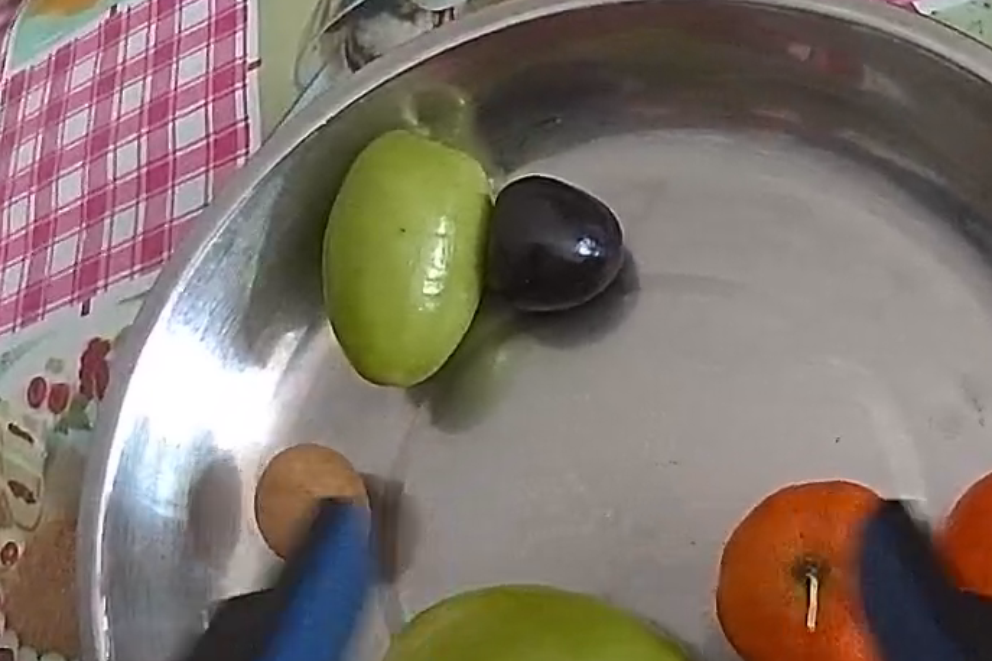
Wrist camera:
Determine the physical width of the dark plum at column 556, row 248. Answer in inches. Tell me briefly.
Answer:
Something like 1 inch.
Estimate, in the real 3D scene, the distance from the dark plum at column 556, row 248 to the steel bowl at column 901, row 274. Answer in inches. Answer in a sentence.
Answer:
It's about 3 inches.
